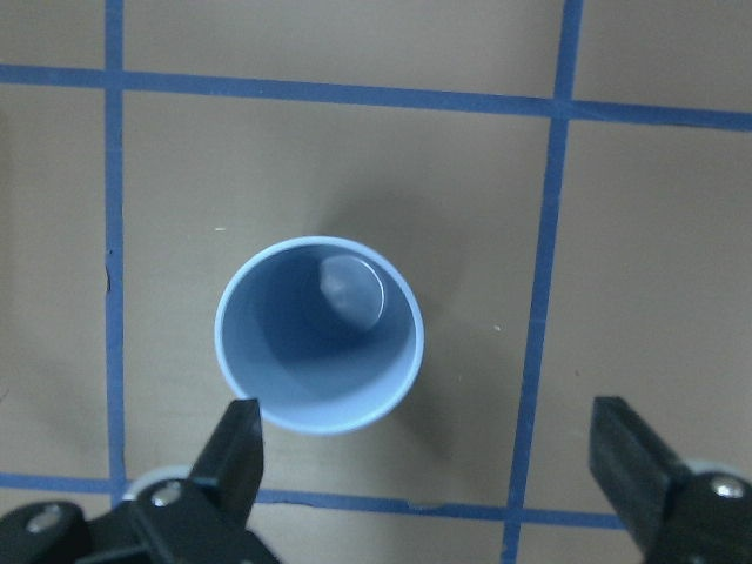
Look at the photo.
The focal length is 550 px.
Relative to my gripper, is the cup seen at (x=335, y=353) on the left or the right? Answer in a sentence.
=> I'm going with left.
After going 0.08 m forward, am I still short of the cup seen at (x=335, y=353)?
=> yes
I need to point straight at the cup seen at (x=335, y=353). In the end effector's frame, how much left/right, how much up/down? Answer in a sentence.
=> The gripper should go 0.041 m to the left and 0.027 m down.
